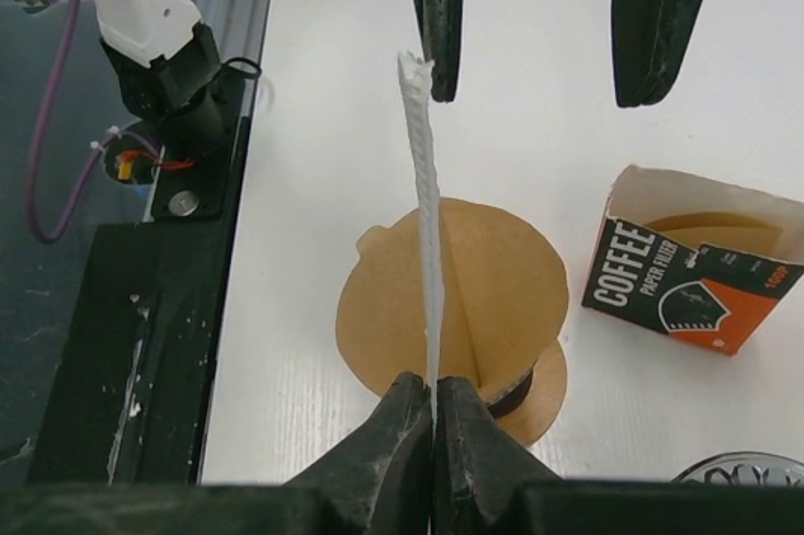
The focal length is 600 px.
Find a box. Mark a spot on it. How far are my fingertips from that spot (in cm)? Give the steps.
Where the fingertips would meet: at (433, 388), depth: about 14.9 cm
Box: at (697, 257), depth: about 40.4 cm
Forward = object depth - fingertip depth = 40.4 - 14.9 = 25.5 cm
Right of the fingertips: about 17.6 cm
Down from the fingertips: about -5.7 cm
Total distance = sqrt(forward^2 + right^2 + down^2) = sqrt(25.5^2 + 17.6^2 + (-5.7)^2) = 31.5 cm
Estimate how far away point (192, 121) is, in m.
0.566
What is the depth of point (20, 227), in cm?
58.7
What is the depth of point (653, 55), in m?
0.117
